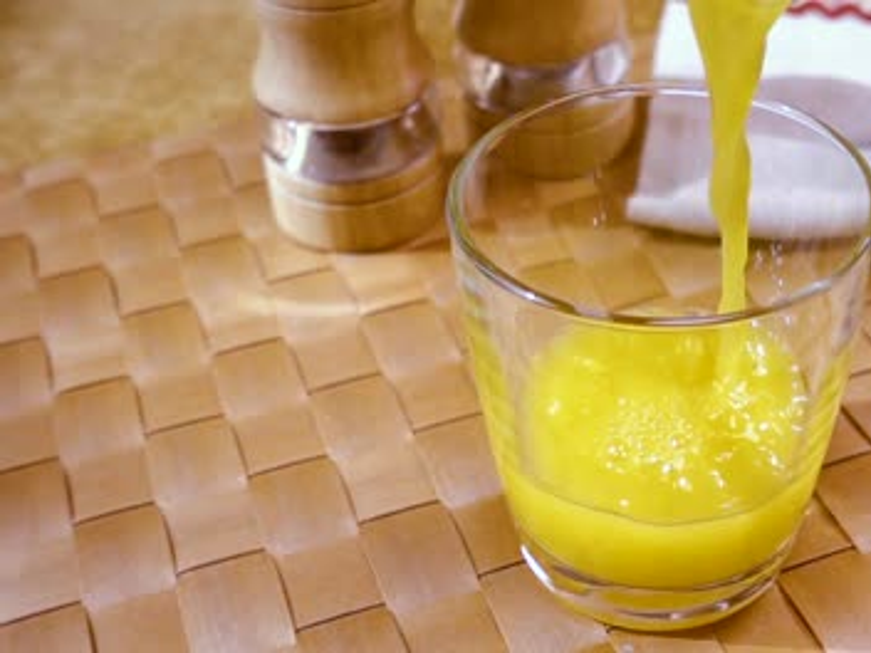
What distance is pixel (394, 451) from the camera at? 487 millimetres
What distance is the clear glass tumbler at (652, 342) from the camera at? 441 millimetres
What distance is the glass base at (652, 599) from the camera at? 444 millimetres
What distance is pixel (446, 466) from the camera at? 484 millimetres
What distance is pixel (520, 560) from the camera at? 462 millimetres
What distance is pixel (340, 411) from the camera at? 497 millimetres
